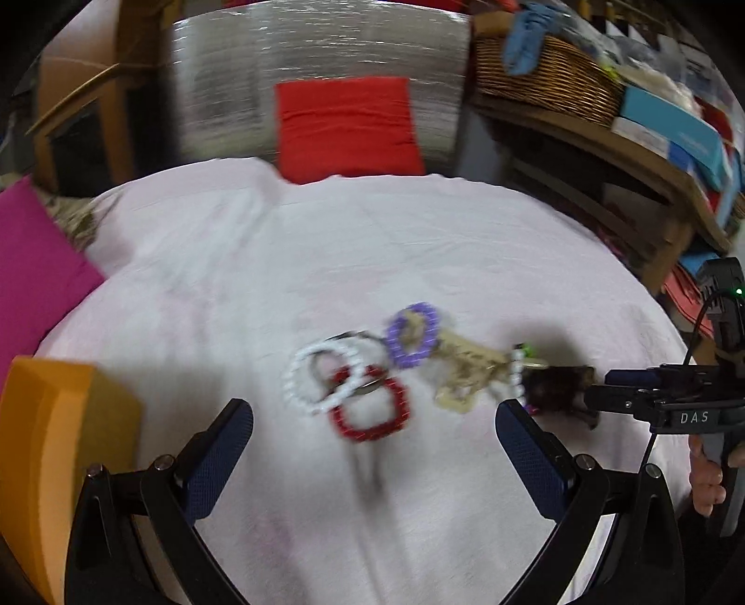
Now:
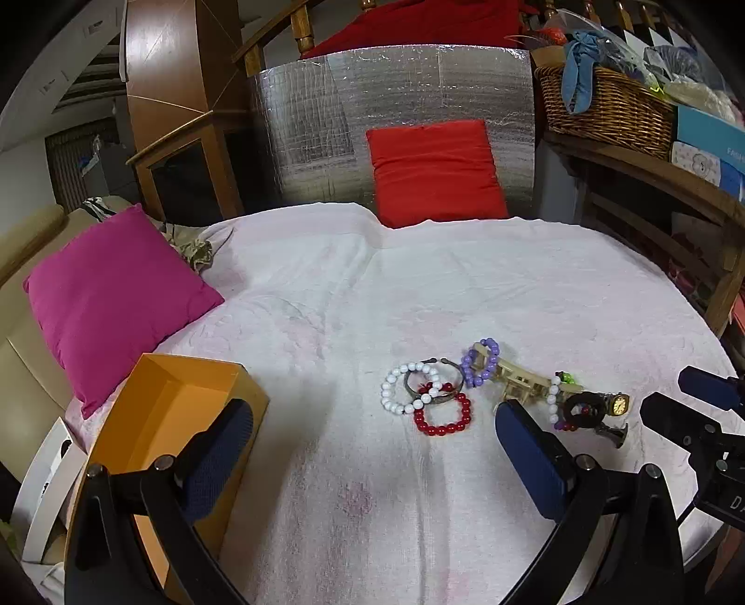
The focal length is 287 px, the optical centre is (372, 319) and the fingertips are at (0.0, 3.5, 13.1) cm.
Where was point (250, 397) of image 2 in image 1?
[113, 407]
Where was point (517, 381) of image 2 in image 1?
[465, 357]
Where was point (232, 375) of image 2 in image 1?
[88, 379]
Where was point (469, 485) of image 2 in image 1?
[420, 505]
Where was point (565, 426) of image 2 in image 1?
[534, 411]
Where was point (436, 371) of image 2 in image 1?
[356, 350]
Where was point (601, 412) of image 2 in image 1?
[571, 391]
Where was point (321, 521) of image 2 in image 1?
[237, 574]
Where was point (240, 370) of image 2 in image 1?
[93, 373]
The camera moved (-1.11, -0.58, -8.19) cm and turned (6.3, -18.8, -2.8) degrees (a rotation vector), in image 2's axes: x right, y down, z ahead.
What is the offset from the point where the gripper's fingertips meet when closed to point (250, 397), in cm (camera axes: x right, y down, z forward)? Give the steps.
In image 1: (113, 407)
Lens distortion: too large to triangulate
Estimated depth ≈ 25.6 cm
Right of the camera ≈ -12.0 cm
Down from the camera ≈ 7.6 cm
Offset = (right, down, depth) − fingertips = (-12.0, 7.6, 25.6) − (0.0, 3.5, 13.1) = (-12.0, 4.1, 12.5) cm
Would the fingertips close on that exact spot? no
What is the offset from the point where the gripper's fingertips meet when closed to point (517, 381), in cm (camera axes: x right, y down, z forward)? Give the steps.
In image 1: (465, 357)
Lens distortion: too large to triangulate
Estimated depth ≈ 24.7 cm
Right of the camera ≈ 14.0 cm
Down from the camera ≈ 6.0 cm
Offset = (right, down, depth) − fingertips = (14.0, 6.0, 24.7) − (0.0, 3.5, 13.1) = (14.0, 2.5, 11.6) cm
Would the fingertips close on that exact spot? no
